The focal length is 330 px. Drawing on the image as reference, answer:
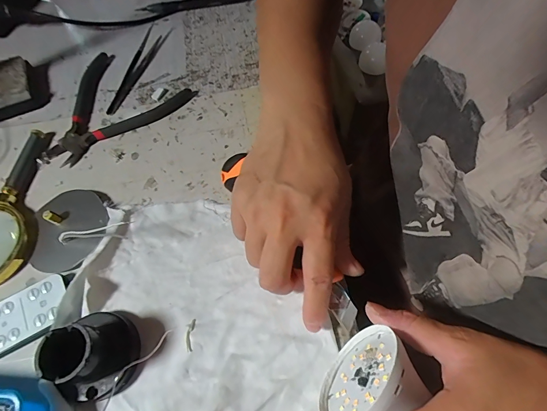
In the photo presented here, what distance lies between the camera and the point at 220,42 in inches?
15.69

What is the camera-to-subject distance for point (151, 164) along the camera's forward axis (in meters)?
0.319

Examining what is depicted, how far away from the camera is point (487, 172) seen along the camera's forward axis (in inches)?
6.85

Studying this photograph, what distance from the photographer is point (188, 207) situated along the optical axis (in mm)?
295

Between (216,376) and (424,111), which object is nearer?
(424,111)

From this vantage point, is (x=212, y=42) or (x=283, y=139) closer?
(x=283, y=139)

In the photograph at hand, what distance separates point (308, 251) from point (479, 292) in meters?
0.111

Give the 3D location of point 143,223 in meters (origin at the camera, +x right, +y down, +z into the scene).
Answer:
(-0.114, 0.016, 0.290)

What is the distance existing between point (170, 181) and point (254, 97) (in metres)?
0.128

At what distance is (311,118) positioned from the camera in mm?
230

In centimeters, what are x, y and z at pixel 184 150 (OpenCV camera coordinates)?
(-8.8, -5.5, 32.6)

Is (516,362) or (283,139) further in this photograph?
(283,139)

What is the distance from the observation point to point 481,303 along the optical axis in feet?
0.685

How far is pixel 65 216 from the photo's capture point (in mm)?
295

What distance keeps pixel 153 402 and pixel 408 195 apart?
0.758 feet

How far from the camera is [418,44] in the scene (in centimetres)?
19.4

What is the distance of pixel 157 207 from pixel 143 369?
5.18 inches

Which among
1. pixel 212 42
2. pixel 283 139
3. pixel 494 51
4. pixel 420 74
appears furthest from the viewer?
pixel 212 42

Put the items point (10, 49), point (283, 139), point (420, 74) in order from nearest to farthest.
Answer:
1. point (420, 74)
2. point (283, 139)
3. point (10, 49)

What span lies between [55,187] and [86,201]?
4.3 centimetres

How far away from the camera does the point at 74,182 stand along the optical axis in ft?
1.026

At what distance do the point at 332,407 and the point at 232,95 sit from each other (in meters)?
0.299

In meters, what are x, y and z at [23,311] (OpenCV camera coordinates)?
(-0.194, 0.082, 0.255)
